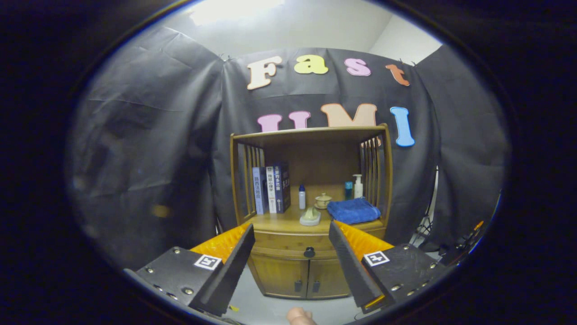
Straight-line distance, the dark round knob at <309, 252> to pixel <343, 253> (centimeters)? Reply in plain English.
About 41.2 cm, straight-line.
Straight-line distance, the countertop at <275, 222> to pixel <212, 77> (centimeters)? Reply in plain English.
About 112.2 cm, straight-line.
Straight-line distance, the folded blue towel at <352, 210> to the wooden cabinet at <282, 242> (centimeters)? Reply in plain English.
About 28.4 cm, straight-line.
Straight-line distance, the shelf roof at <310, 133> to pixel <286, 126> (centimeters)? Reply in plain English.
About 38.2 cm, straight-line.
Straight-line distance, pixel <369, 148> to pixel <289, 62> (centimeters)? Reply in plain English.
About 90.8 cm, straight-line.
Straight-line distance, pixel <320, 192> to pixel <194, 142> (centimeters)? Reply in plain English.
About 76.8 cm, straight-line.
